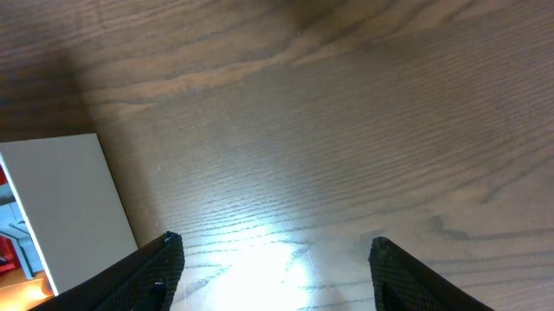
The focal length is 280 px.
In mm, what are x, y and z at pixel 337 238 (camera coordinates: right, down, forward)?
(65, 86, 289)

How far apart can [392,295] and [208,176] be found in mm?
230

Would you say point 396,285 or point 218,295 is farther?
point 218,295

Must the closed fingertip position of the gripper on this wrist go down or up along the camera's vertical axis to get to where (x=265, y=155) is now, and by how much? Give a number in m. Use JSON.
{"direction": "up", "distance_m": 0.034}

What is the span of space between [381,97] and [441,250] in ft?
0.555

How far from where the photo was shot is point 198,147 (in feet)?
0.924

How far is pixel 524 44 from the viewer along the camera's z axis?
0.256 metres

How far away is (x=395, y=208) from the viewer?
0.925 ft

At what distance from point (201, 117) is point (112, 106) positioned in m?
0.090

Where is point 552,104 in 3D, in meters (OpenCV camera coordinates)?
(0.262, -0.047, 0.262)

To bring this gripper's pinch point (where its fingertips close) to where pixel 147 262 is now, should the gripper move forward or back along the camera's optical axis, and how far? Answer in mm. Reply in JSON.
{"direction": "back", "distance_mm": 23}

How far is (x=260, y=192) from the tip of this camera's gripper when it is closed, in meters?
0.191

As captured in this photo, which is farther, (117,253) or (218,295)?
(218,295)

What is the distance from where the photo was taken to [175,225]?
294mm

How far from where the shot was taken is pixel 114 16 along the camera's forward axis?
0.267 meters

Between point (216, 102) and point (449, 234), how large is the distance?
0.269m

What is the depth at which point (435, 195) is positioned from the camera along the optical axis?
0.913 feet

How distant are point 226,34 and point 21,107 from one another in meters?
0.222

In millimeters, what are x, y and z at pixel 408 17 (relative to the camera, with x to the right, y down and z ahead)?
(123, -126, 257)

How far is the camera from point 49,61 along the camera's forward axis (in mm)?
275

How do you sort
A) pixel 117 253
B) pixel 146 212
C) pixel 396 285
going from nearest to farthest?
pixel 396 285
pixel 117 253
pixel 146 212

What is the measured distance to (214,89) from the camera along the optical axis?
0.273 meters

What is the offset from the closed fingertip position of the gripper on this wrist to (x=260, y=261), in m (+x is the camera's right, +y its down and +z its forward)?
(-0.015, 0.078, 0.201)

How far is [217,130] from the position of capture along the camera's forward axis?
10.96 inches

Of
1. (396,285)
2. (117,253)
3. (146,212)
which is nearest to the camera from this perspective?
(396,285)

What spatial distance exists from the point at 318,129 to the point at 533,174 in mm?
215
